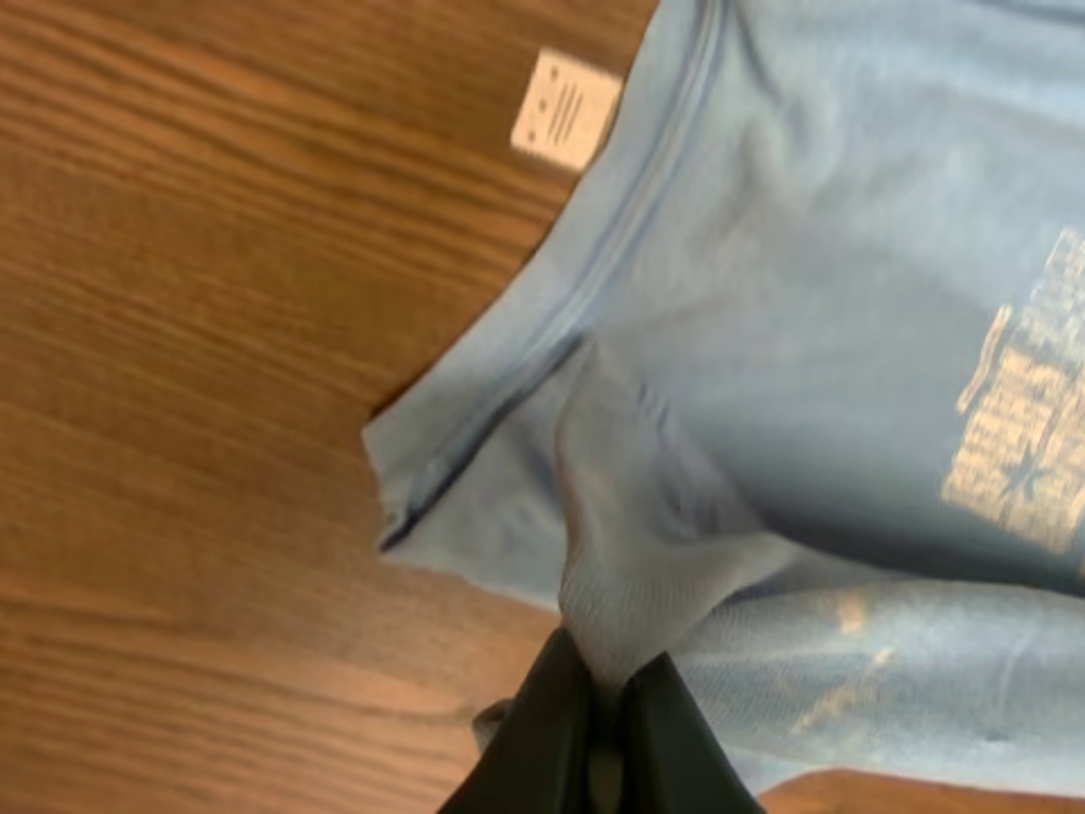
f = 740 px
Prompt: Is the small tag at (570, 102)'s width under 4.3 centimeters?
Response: Yes.

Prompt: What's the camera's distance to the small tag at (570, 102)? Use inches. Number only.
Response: 7.9

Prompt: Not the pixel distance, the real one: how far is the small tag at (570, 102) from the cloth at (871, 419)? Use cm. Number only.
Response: 12.6

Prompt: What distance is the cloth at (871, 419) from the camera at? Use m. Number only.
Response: 0.221

